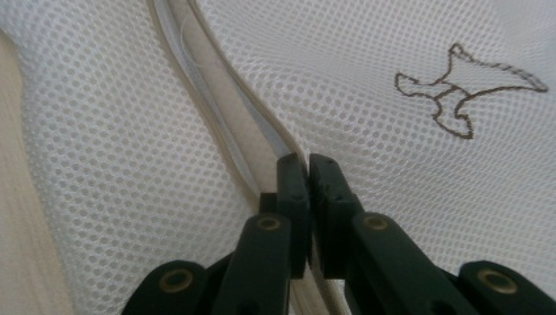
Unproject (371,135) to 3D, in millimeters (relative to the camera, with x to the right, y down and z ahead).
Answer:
(40, -9, 120)

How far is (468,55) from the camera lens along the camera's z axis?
18.1cm

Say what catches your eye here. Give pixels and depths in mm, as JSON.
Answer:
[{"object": "small dark outline drawing", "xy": [468, 88], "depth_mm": 166}]

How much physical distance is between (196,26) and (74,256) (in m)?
0.099

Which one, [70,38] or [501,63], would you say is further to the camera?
[501,63]

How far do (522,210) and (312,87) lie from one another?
0.146 metres

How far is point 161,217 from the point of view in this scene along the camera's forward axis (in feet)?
0.334

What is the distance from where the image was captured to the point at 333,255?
0.251ft

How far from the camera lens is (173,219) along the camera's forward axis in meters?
0.103

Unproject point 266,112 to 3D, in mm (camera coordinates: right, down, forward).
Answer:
(-4, -18, 113)

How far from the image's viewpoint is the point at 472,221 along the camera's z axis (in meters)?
0.139

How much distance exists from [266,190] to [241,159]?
0.017 meters

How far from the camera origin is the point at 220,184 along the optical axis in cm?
11.3

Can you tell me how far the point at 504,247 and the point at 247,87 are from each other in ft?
0.490

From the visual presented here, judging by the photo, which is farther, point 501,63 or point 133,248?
point 501,63

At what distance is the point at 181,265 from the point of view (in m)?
0.060

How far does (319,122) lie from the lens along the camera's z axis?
0.116m

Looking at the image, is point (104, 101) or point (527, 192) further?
point (527, 192)
